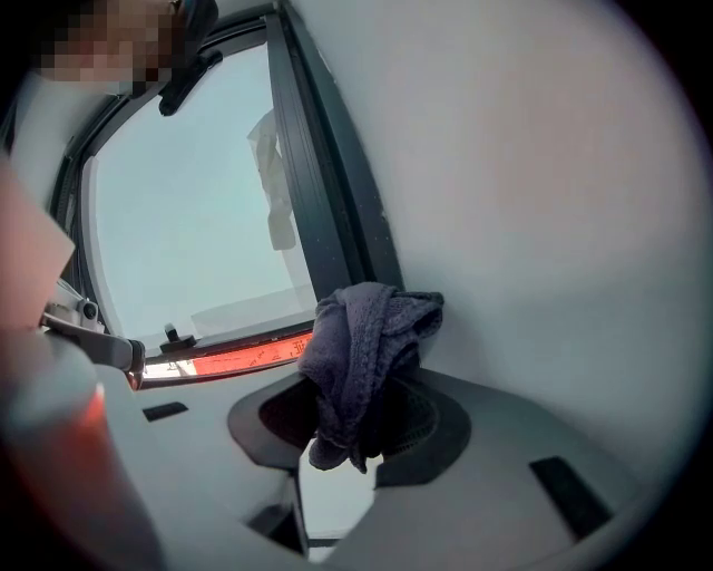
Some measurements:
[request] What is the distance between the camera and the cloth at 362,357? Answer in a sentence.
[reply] From the viewpoint of this photo, the cloth at 362,357 is 7.1cm away.
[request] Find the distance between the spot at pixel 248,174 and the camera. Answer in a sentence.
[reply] The camera's distance to the spot at pixel 248,174 comes out to 26.4cm.
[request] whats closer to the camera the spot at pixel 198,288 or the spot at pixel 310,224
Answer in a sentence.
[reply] Comparing how far the spot at pixel 198,288 and the spot at pixel 310,224 are from the camera, the nearer is the spot at pixel 310,224.
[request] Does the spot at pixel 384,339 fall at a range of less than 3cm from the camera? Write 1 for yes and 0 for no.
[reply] 0
